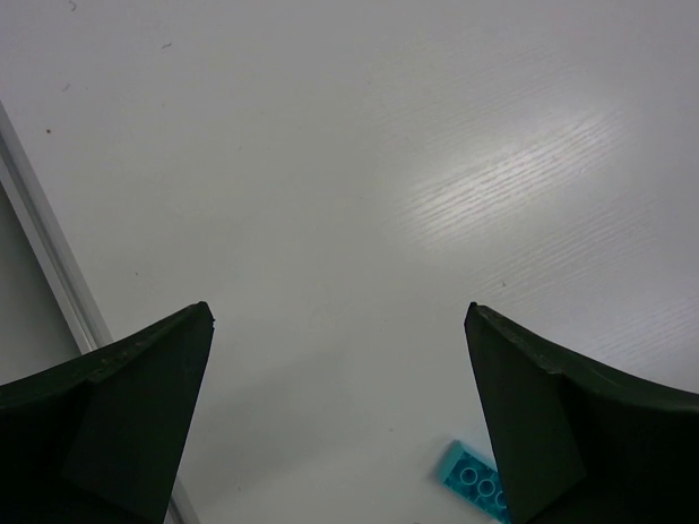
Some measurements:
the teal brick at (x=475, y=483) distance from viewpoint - 13.1 inches
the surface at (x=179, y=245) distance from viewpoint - 14.0 inches
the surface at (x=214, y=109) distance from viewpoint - 14.1 inches
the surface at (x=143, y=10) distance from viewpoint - 14.2 inches
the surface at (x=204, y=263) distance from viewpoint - 14.0 inches
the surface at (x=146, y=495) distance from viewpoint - 4.1 inches
